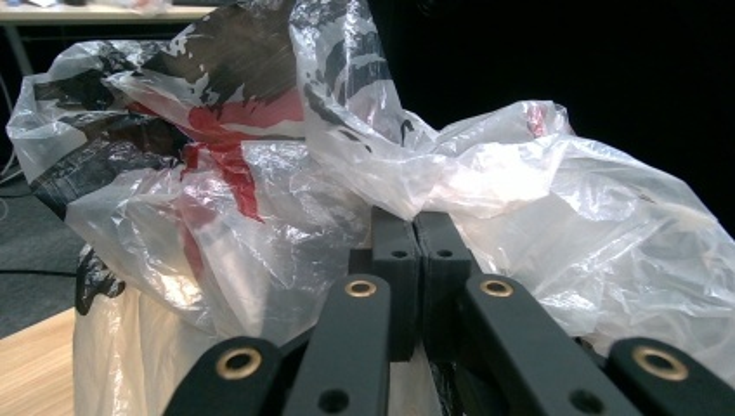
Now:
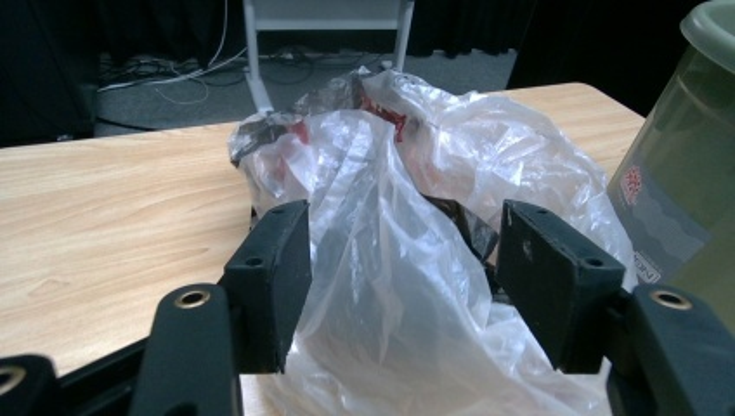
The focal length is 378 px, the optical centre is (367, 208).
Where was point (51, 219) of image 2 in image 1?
out of view
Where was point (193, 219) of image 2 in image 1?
out of view
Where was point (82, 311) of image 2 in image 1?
out of view
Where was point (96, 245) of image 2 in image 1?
out of view
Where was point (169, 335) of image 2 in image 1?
on the gripper
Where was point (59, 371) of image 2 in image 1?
out of view
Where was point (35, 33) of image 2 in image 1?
out of view
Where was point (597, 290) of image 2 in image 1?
on the gripper
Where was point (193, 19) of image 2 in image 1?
out of view
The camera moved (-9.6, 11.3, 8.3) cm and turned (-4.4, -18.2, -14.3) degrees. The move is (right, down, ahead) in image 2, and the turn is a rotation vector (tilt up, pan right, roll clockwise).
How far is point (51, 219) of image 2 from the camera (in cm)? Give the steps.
Same point in image 1: out of view, so can't triangulate
Depth by eye ≈ 29.1 cm
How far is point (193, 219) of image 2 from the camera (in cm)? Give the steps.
Same point in image 1: out of view, so can't triangulate
Depth by eye ≈ 31.0 cm
